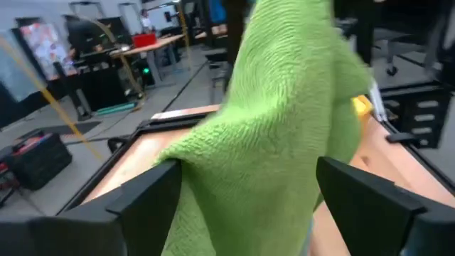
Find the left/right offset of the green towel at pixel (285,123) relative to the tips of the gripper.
Probably 1.7 centimetres right.
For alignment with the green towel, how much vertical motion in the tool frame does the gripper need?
2.1 centimetres up.
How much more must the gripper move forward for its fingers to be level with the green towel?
Something like 0.9 centimetres.
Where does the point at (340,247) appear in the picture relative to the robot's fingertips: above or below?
The point at (340,247) appears below the robot's fingertips in the picture.
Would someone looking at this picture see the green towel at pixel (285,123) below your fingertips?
No.
